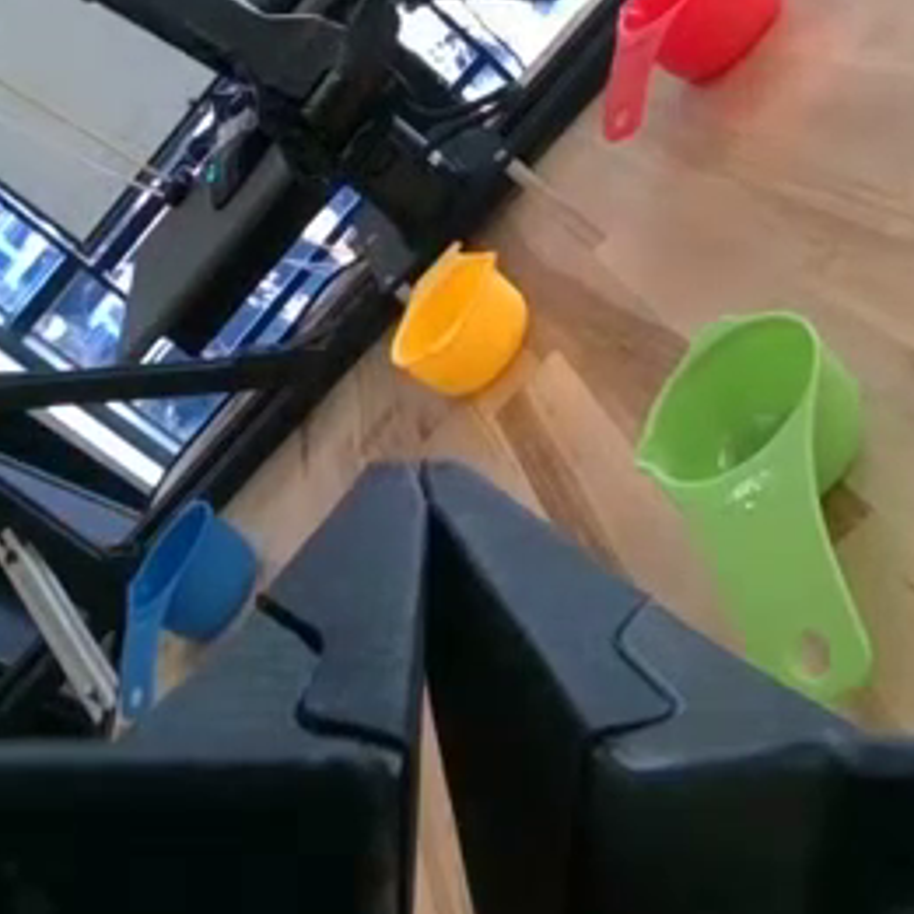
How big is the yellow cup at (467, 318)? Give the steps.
Real span ≈ 7.4 cm
Opposite edges: (434, 385), (496, 260)
Span in pixels = √((496 - 434)² + (385 - 260)²) = 140 px
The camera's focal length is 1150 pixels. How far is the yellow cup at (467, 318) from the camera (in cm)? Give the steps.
Distance from the camera = focal length · real span / span in pixels = 1150 · 7.4 / 140 = 60.8 cm
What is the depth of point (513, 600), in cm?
7.6
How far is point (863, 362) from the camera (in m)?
0.369
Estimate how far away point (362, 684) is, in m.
0.064
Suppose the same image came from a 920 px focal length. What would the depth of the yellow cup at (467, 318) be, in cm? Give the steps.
Distance from the camera = focal length · real span / span in pixels = 920 · 7.4 / 140 = 48.6 cm
